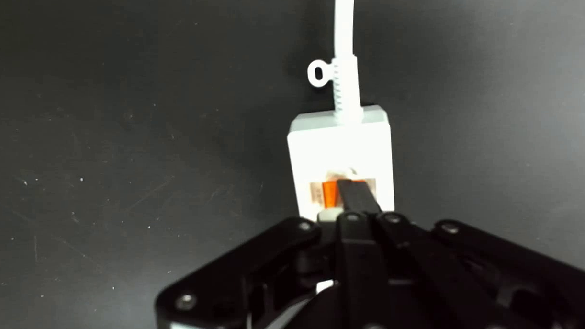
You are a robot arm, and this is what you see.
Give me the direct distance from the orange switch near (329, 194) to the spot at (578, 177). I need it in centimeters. 14.6
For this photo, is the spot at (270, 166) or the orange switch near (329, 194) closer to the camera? orange switch near (329, 194)
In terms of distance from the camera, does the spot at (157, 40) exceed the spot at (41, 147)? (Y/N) N
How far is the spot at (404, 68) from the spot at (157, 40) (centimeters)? 14.0
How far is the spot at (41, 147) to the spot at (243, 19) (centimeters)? 16.8
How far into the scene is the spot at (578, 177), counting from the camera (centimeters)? 20.1
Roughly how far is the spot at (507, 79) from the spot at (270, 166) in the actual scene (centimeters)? 14.0
